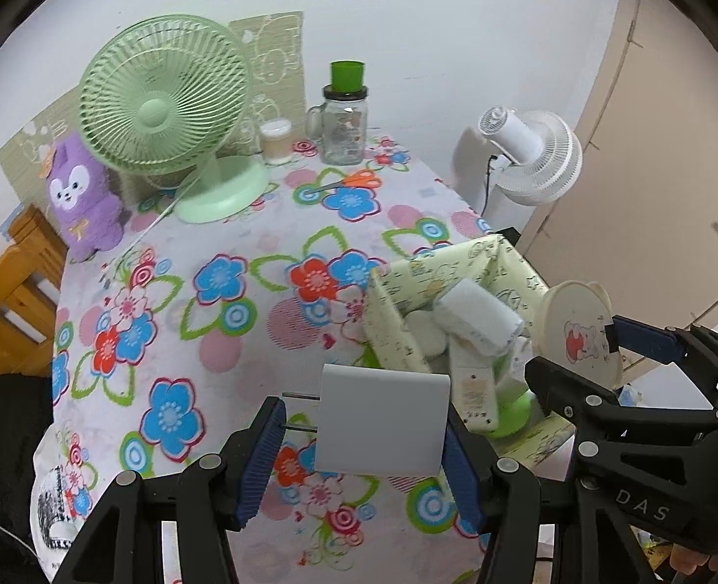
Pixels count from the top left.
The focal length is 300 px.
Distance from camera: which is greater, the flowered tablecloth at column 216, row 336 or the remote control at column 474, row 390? The flowered tablecloth
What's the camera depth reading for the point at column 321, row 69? 18.0 inches
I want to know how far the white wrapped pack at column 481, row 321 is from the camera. 10.3 inches
